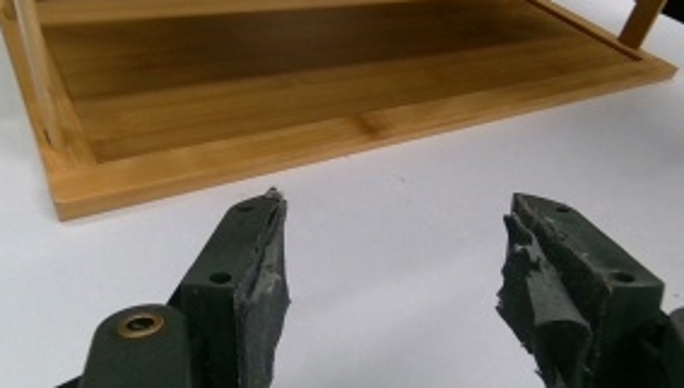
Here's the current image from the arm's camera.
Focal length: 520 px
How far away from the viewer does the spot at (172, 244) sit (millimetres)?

211 millimetres.

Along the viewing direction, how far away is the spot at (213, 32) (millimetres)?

351 millimetres.

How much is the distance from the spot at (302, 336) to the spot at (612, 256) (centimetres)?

12.8 centimetres.

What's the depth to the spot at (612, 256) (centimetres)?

7.9 centimetres.

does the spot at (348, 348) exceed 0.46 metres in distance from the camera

Nope.

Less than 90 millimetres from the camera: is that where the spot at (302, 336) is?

Nope.

